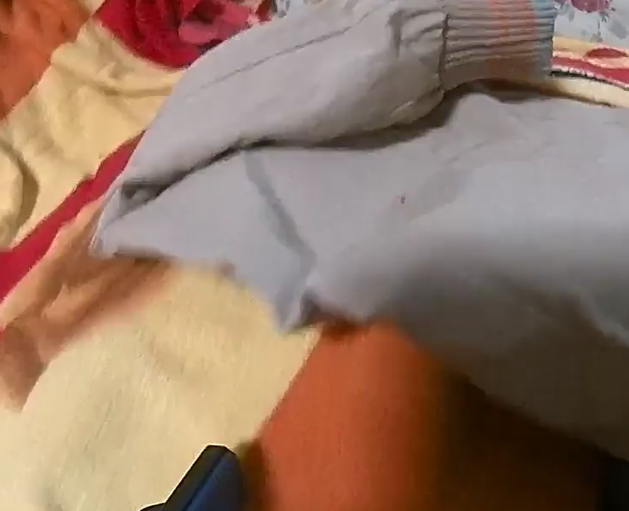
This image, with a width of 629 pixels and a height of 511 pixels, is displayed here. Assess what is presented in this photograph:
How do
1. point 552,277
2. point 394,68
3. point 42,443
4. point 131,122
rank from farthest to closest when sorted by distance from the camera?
point 131,122, point 394,68, point 42,443, point 552,277

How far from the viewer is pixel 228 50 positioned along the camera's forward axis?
190 mm

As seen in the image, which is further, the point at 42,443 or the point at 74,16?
the point at 74,16

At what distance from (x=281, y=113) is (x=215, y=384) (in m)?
0.086

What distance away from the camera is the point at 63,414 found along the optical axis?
0.124m

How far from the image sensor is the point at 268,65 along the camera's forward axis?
0.176 m

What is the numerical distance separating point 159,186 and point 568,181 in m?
0.124

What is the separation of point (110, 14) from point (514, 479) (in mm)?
334

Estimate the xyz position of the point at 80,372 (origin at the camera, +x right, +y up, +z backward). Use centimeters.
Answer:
(-6.6, -2.9, -13.2)

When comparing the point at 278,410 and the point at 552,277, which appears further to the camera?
the point at 278,410

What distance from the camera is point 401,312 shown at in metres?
0.095

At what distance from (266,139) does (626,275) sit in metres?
0.118

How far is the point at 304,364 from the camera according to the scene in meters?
0.131

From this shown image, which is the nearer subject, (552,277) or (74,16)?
(552,277)

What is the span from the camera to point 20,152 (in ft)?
0.865

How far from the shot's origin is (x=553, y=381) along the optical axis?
0.085 metres

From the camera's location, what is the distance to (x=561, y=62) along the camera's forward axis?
0.239 meters

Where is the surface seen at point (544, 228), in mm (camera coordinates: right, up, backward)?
(42, 6, -92)

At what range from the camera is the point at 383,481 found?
105 millimetres

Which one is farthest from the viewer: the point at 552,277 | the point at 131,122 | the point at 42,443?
the point at 131,122

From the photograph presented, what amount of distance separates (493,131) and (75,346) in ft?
0.531

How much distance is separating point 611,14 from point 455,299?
23.5 cm

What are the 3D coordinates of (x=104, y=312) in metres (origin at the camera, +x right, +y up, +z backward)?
(-0.063, -0.015, -0.148)
